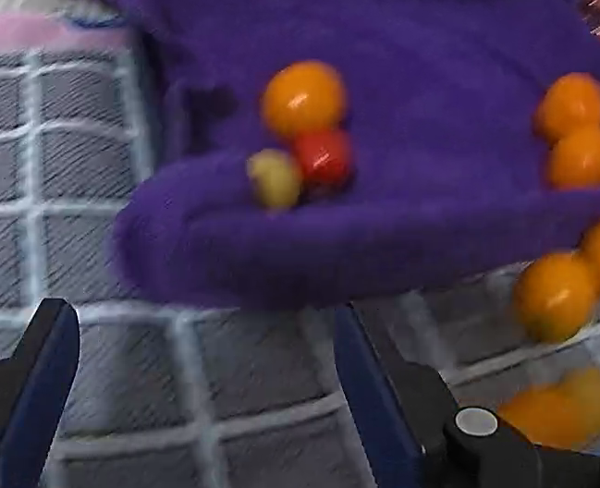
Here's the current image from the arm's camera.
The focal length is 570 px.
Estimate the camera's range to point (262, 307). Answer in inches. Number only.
7.0

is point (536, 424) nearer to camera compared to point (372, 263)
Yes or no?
Yes.

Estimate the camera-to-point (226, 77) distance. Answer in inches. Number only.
9.5

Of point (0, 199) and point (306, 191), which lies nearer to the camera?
point (0, 199)

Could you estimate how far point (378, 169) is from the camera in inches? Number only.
9.1

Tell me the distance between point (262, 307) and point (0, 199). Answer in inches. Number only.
3.7

